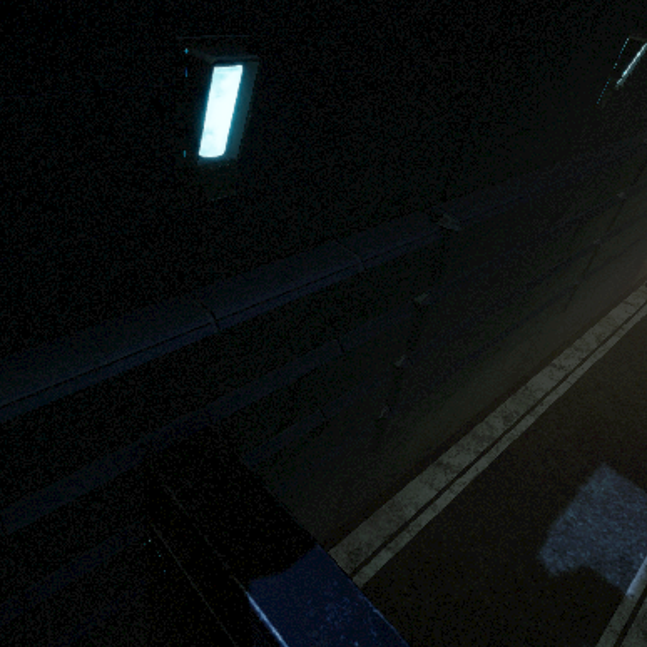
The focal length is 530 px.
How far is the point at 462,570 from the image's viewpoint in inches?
355

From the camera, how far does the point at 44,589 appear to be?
386 cm

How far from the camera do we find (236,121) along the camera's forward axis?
2895mm

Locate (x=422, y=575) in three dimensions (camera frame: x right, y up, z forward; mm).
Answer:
(1541, -3984, 8824)

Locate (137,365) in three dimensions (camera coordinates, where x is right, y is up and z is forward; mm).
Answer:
(-1127, -248, 3193)

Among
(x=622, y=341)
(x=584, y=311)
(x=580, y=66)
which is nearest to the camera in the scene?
(x=580, y=66)

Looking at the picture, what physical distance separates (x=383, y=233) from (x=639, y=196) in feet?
25.7

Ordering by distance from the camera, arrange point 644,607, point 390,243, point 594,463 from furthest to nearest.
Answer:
point 594,463 → point 644,607 → point 390,243

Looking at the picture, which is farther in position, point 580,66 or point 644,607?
point 644,607

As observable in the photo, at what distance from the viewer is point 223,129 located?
2.78 metres

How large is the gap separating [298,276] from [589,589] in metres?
8.27

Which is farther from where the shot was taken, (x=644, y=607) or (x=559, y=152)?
(x=644, y=607)

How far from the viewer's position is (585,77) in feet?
20.0

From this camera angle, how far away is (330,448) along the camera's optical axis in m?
6.22

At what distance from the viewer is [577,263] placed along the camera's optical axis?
9788 millimetres

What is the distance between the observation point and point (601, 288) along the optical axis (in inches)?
553

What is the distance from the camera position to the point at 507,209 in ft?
19.8

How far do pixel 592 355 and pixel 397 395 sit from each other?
969cm

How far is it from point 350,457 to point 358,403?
1118 mm

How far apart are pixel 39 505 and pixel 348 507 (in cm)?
617

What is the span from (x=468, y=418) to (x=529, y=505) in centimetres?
197

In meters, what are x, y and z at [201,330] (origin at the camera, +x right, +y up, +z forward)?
(-0.81, -0.04, 3.49)

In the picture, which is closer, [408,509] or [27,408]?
[27,408]
